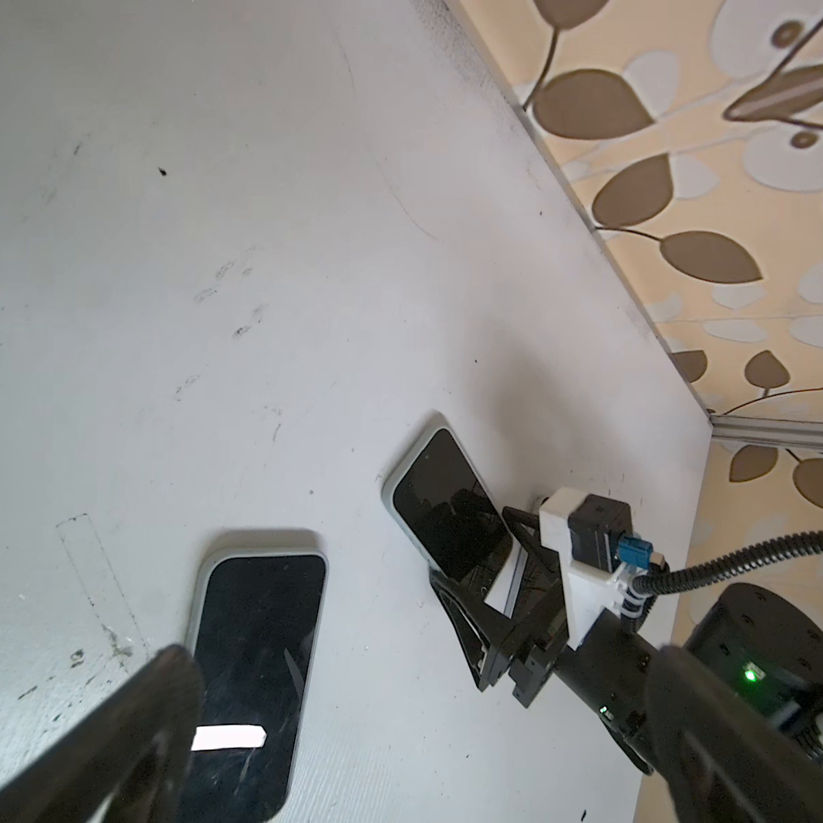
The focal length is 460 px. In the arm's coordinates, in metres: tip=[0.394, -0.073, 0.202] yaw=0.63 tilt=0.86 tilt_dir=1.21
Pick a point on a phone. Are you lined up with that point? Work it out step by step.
Phone: pixel (437, 501)
Where the gripper would land if it went straight down: (155, 512)
Gap right in the picture ≈ 0.185 m
Gap up in the picture ≈ -0.021 m (measured parallel to the ground, though from here the point appears above the landing spot)
Picture right, in the arm's axes = (cos(yaw), sin(yaw)) = (cos(0.63), sin(0.63)) = (0.808, 0.589)
Picture up, in the arm's axes = (-sin(yaw), cos(yaw)) = (-0.589, 0.808)
Move = gap right × picture right + gap up × picture up = 0.185 × (0.808, 0.589) + (-0.021) × (-0.589, 0.808) = (0.162, 0.092) m
New position = tip + move = (0.394, -0.073) + (0.162, 0.092) = (0.556, 0.019) m
Length of the move = √(0.162² + 0.092²) = 0.186 m
Lined up (within 0.02 m)? 0.186 ≥ 0.02, so no
